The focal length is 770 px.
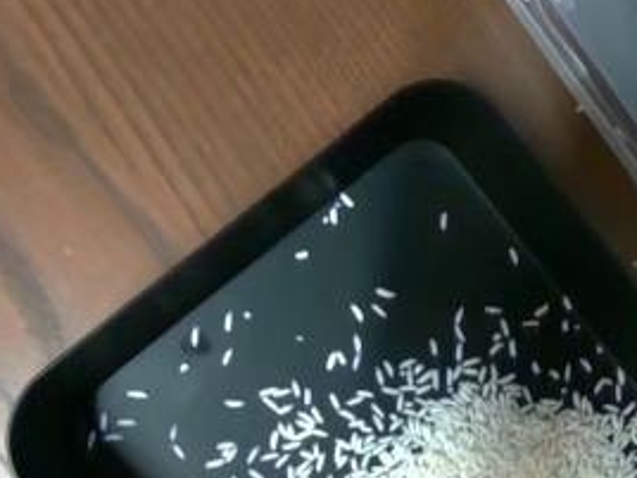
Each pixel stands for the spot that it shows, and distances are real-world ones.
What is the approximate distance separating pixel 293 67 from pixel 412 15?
49 millimetres

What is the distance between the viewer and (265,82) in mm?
290

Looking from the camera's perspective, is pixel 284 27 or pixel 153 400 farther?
pixel 284 27

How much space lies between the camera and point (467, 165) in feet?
0.93

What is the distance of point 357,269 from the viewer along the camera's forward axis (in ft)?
0.92

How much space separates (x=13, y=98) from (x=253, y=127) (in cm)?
8.4

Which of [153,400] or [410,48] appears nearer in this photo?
[153,400]

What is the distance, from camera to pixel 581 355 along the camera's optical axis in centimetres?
27.9

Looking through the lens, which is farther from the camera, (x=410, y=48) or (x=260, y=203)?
(x=410, y=48)

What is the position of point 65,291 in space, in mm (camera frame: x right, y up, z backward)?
(-88, -19, -279)

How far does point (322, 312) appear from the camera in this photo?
0.28m

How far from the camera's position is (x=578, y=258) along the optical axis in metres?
0.28

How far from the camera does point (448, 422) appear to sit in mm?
274

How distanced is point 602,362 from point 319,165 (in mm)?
128

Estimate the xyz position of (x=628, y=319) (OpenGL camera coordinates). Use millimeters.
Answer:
(116, -30, -276)

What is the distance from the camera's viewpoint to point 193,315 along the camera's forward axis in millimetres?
276

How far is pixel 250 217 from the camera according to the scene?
26.5cm

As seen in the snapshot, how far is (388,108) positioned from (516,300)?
8.4 cm

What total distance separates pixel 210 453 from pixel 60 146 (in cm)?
12.0

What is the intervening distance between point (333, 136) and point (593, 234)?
100mm

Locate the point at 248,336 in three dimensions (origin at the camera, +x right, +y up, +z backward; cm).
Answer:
(-2.4, -3.5, -27.6)
